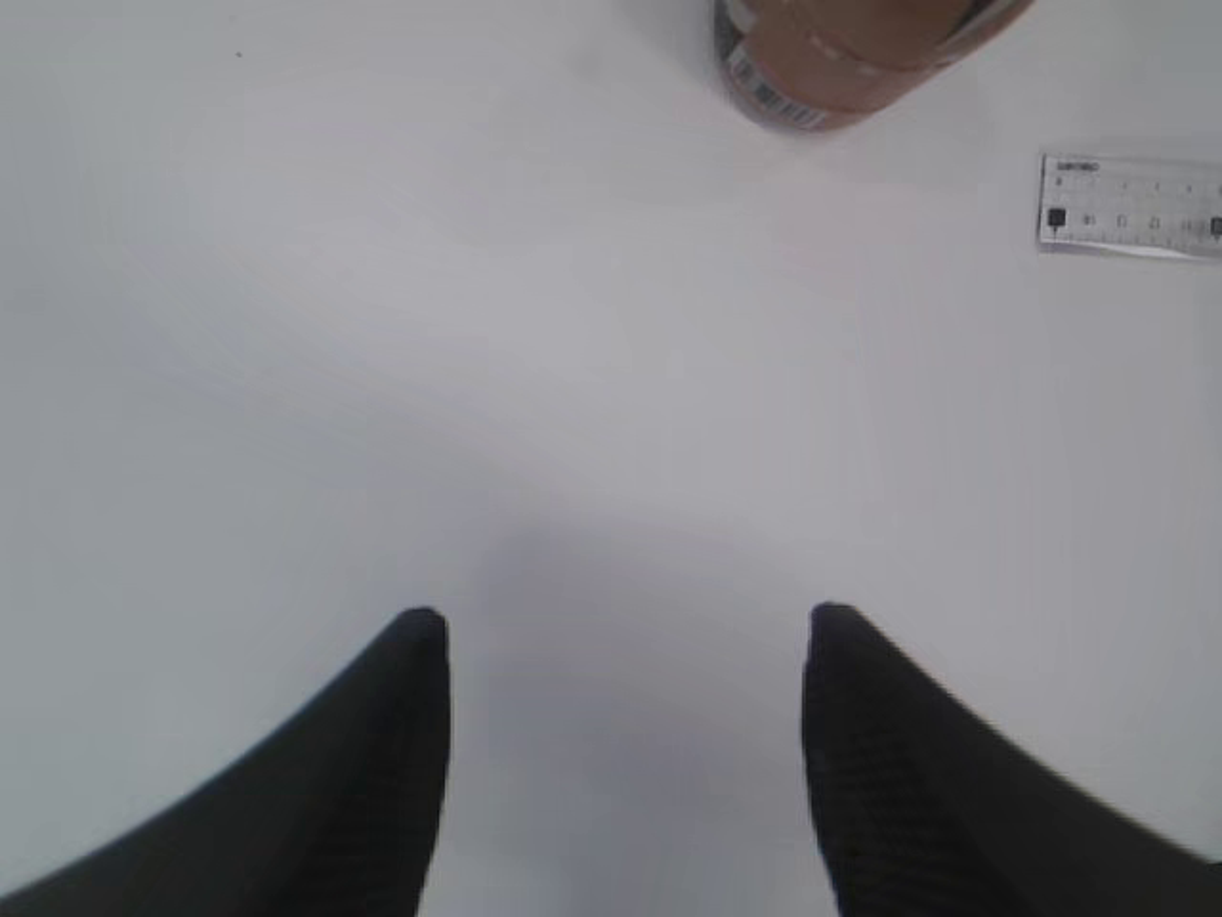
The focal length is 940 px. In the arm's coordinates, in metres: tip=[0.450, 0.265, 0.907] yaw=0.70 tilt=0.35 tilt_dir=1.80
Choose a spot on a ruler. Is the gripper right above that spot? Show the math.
Ruler: pixel (1152, 209)
Spot straight below the gripper: (539, 517)
Offset right in the image ≈ 0.179 m
Offset up in the image ≈ 0.088 m
Image right, in the arm's axes = (cos(yaw), sin(yaw)) = (cos(0.70), sin(0.70)) = (0.765, 0.644)
Image up, in the arm's axes = (-sin(yaw), cos(yaw)) = (-0.644, 0.765)
Move = offset right · image right + offset up · image up = 0.179 · (0.765, 0.644) + 0.088 · (-0.644, 0.765) = (0.080, 0.183) m
New position = tip + move = (0.450, 0.265) + (0.080, 0.183) = (0.530, 0.448) m
Length of the move = √(0.080² + 0.183²) = 0.200 m
Lined up (within 0.02 m)? 0.200 ≥ 0.02, so no
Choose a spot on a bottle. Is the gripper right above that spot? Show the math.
Bottle: pixel (812, 65)
Spot straight below the gripper: (539, 517)
Offset right in the image ≈ 0.057 m
Offset up in the image ≈ 0.108 m
Image right, in the arm's axes = (cos(yaw), sin(yaw)) = (cos(0.70), sin(0.70)) = (0.765, 0.644)
Image up, in the arm's axes = (-sin(yaw), cos(yaw)) = (-0.644, 0.765)
Move = offset right · image right + offset up · image up = 0.057 · (0.765, 0.644) + 0.108 · (-0.644, 0.765) = (-0.026, 0.119) m
New position = tip + move = (0.450, 0.265) + (-0.026, 0.119) = (0.424, 0.384) m
Length of the move = √((-0.026)² + 0.119²) = 0.122 m
Lined up (within 0.02 m)? 0.122 ≥ 0.02, so no
